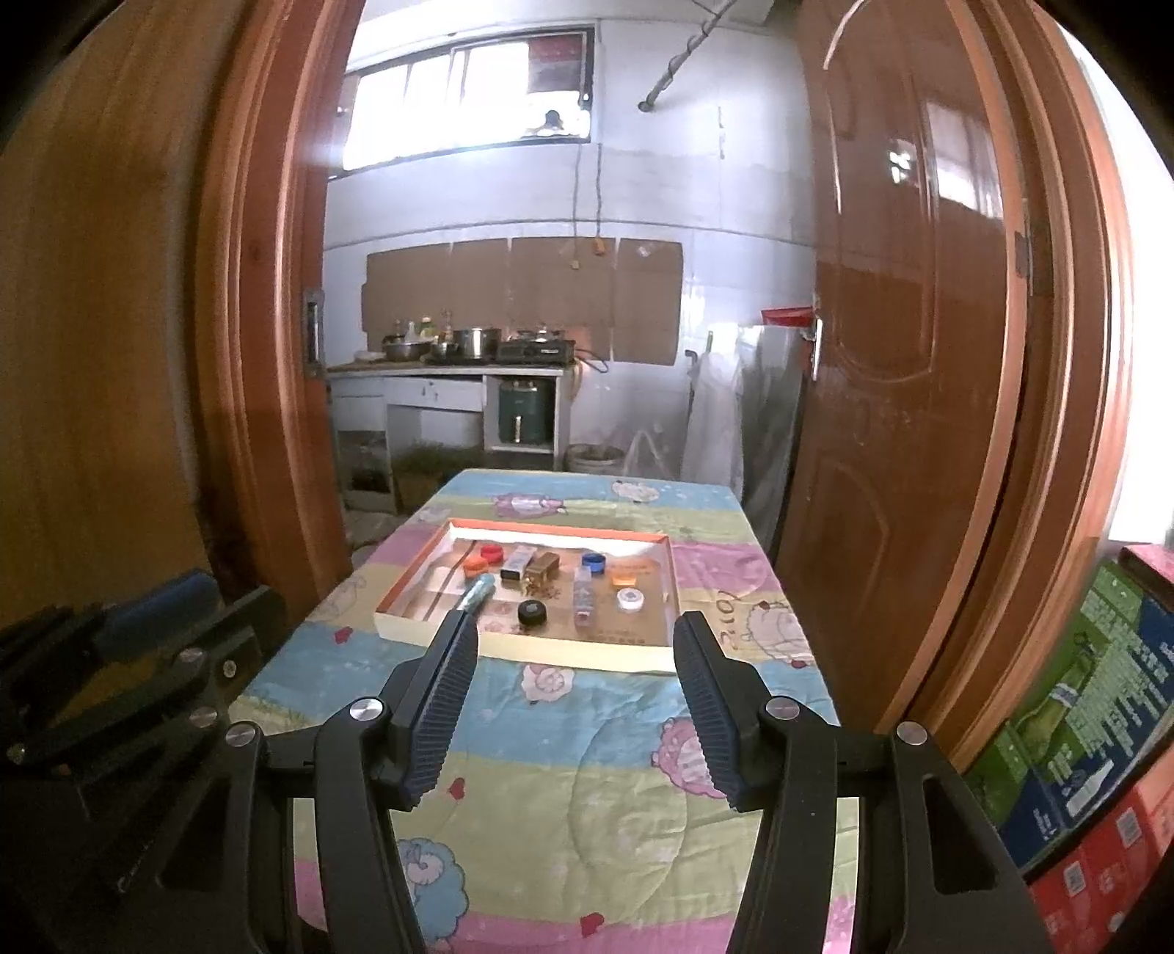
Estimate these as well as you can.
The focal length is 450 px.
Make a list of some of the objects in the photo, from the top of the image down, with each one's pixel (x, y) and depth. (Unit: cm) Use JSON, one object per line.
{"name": "metal cooking pot", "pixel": [475, 344], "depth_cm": 191.3}
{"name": "metal cooking pot", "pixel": [395, 348], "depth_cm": 195.5}
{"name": "metal cooking pot", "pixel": [442, 349], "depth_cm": 188.2}
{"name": "black gas stove", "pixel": [558, 351], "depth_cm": 179.3}
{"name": "clear plastic bottle", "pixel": [582, 589], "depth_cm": 47.8}
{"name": "white bottle cap", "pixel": [629, 599], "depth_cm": 47.7}
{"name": "black bottle cap", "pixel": [530, 613], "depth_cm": 45.1}

